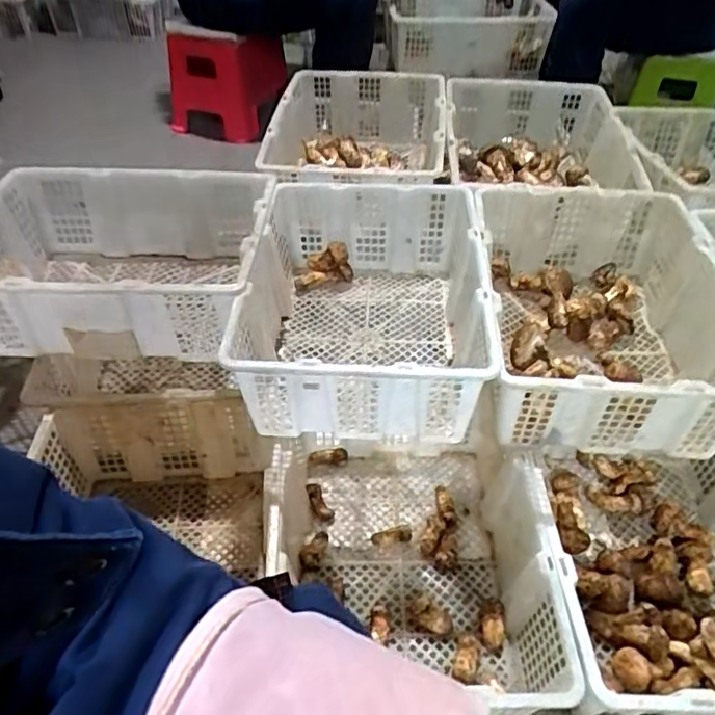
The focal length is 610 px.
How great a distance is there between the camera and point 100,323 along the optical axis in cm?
93.9

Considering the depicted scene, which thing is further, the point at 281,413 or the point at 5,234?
the point at 5,234

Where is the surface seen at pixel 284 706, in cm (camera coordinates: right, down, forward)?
(-3.0, 14.4, 25.4)

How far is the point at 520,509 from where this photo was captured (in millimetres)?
864

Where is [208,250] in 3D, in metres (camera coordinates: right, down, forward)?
(-0.285, -0.203, 1.171)

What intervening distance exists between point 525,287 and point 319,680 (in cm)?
93.6

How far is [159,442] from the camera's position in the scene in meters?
1.001

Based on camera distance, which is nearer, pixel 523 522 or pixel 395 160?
pixel 523 522

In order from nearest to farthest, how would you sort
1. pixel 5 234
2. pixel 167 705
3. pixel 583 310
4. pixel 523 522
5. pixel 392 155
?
1. pixel 167 705
2. pixel 523 522
3. pixel 583 310
4. pixel 5 234
5. pixel 392 155

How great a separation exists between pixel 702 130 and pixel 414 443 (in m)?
1.018

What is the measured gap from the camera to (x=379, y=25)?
1840 millimetres

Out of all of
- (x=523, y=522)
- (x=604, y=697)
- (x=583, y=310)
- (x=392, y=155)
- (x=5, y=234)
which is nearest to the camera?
(x=604, y=697)

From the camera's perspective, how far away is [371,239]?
3.744 feet

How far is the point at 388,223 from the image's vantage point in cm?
112.8

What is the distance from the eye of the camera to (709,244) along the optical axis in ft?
3.120

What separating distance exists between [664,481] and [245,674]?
950 millimetres

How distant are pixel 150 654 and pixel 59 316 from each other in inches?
30.51

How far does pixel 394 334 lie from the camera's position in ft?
3.447

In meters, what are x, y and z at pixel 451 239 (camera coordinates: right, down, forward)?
(0.173, -0.217, 1.131)

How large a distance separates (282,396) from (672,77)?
1596 millimetres

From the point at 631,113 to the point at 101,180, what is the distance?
114.5 cm

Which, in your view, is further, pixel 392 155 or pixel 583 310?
pixel 392 155

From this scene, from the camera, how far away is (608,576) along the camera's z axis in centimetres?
88.4
